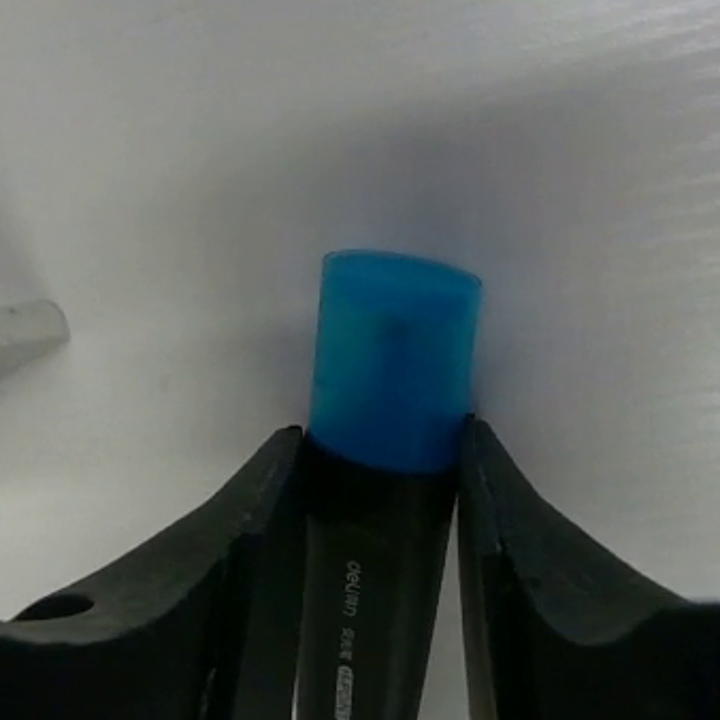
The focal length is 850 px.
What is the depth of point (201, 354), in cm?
15.7
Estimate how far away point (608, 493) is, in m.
0.152
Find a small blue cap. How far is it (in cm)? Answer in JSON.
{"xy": [399, 316], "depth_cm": 12.6}
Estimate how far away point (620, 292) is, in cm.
14.0
